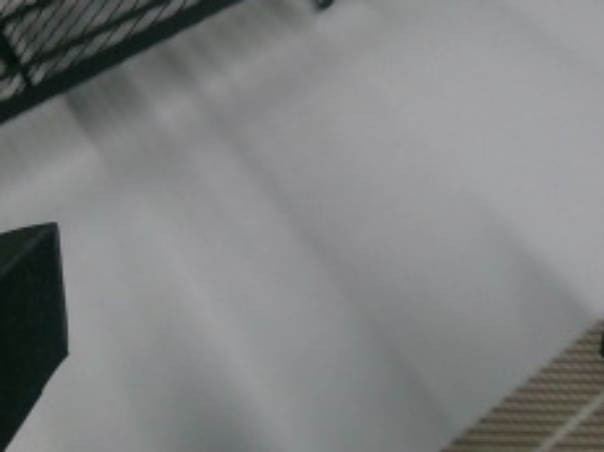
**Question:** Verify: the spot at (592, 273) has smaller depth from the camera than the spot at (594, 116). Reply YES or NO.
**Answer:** YES

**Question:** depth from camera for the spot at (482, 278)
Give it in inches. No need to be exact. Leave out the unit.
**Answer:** 6

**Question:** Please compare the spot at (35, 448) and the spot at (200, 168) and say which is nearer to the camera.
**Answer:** spot at (35, 448)

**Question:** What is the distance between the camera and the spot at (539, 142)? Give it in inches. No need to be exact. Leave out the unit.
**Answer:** 6

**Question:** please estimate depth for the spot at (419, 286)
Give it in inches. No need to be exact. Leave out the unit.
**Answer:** 6

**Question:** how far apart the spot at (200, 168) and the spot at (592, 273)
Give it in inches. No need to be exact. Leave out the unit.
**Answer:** 4

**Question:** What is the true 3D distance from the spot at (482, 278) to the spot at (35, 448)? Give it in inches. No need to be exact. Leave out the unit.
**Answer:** 4

